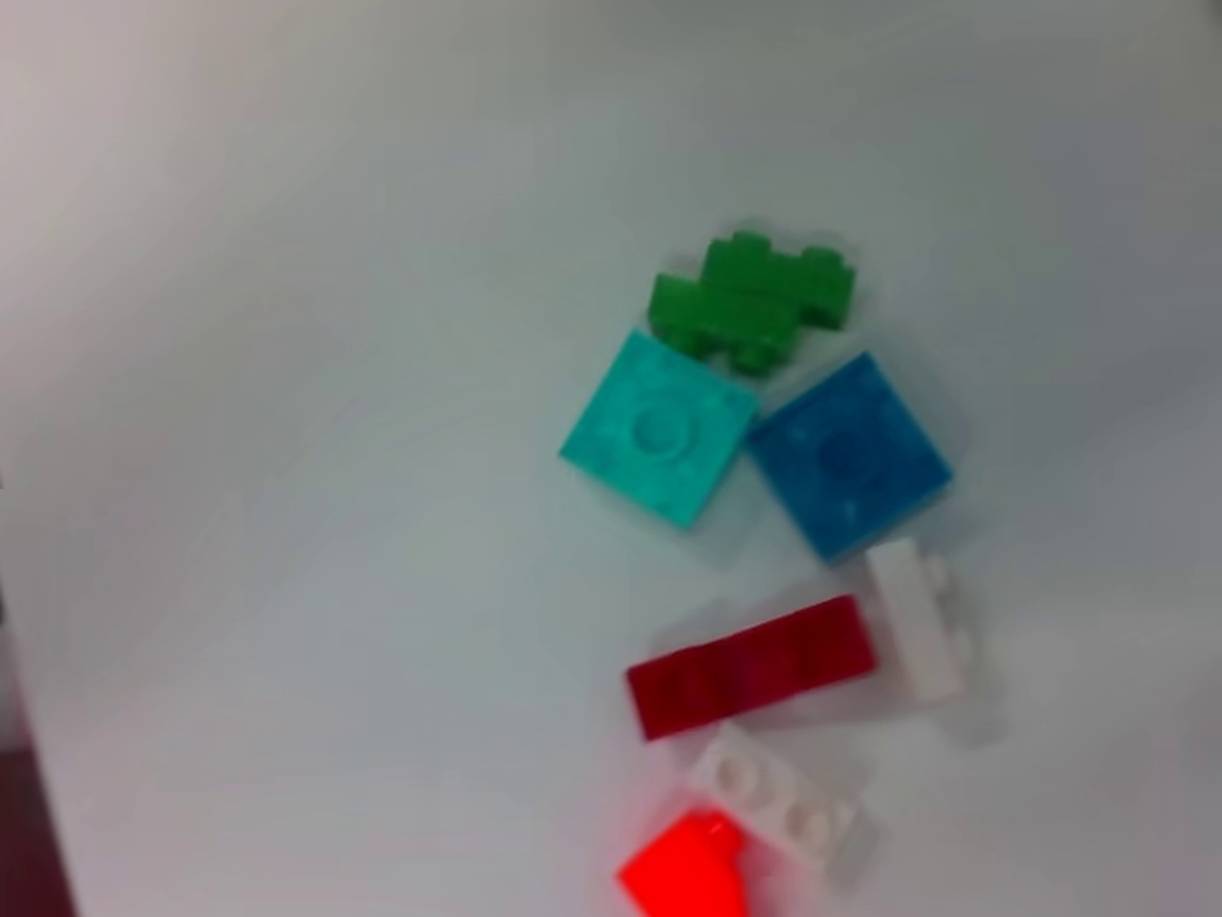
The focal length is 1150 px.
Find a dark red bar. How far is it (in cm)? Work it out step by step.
Pixel: (697, 686)
Endpoints: (637, 707), (865, 631)
Size in pixels = √((865 − 637)² + (707 − 631)²) = 240 px
True size ≈ 4.8 cm
Depth = focal length × true size / size in pixels = 1150 × 4.8 / 240 = 23.0 cm
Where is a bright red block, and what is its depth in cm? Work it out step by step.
Pixel: (684, 877)
Endpoints: (627, 864), (736, 864)
Size in pixels = 736 − 627 = 109 px
True size ≈ 2.1 cm
Depth = focal length × true size / size in pixels = 1150 × 2.1 / 109 = 22.2 cm
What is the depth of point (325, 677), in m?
0.253
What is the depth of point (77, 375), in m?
0.273
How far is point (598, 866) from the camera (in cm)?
23.9
